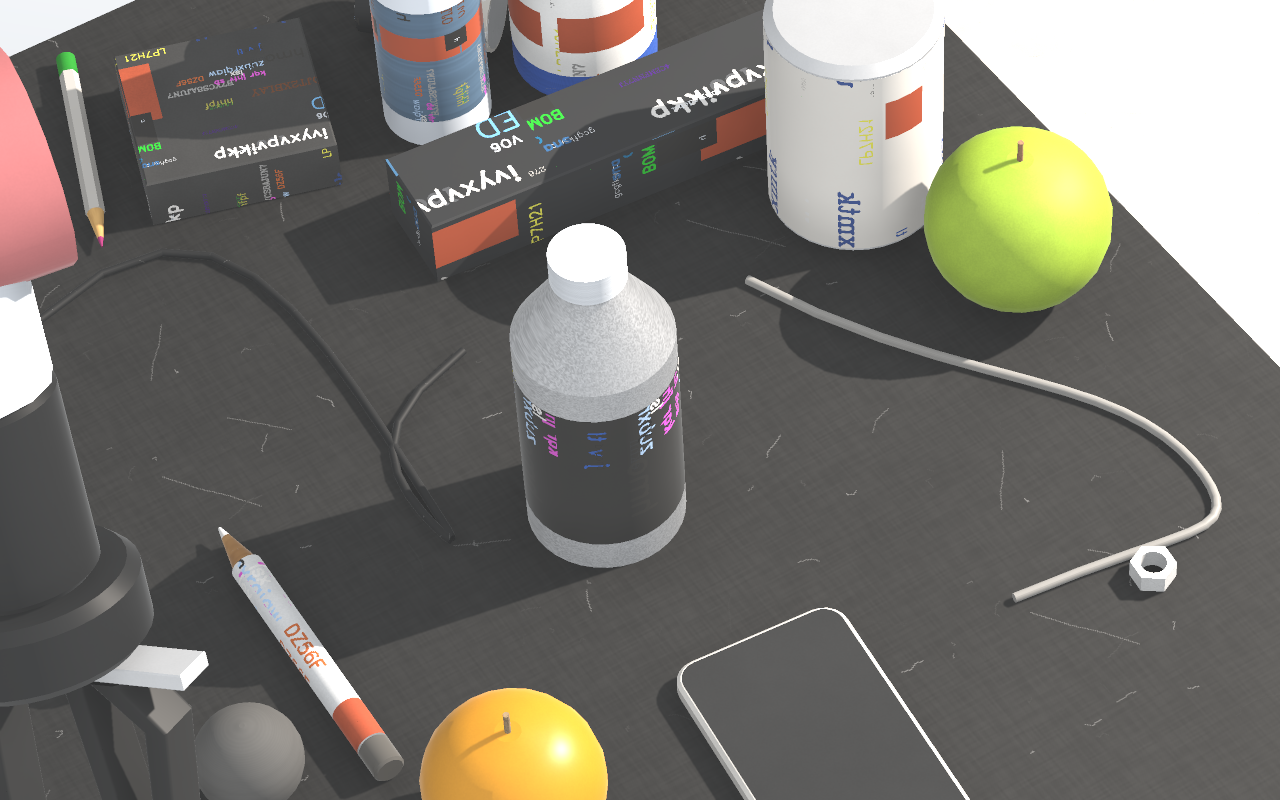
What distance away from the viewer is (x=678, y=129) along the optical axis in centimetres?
181.7

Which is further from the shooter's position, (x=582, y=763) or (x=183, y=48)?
(x=183, y=48)

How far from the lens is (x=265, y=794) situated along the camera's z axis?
1614mm

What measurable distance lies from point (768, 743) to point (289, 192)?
1.186 feet

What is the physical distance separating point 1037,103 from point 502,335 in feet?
3.265

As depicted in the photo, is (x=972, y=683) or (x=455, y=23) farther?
(x=455, y=23)

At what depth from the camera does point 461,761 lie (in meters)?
1.577

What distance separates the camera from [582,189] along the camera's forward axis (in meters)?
1.814

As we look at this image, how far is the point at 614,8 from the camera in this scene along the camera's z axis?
6.035 ft

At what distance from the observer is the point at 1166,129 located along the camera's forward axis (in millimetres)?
2704

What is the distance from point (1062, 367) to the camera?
176.6 centimetres

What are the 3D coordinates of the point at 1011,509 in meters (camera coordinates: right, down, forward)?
(0.149, 0.044, 1.719)

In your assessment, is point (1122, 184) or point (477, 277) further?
point (1122, 184)

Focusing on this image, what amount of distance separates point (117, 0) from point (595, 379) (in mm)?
760

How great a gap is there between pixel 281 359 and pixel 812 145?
0.238m

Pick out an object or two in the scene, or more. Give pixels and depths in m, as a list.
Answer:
- marker (313, 661): 1.669 m

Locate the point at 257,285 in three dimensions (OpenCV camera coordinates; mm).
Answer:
(-161, -48, 1813)

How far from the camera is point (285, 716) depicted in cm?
163.1
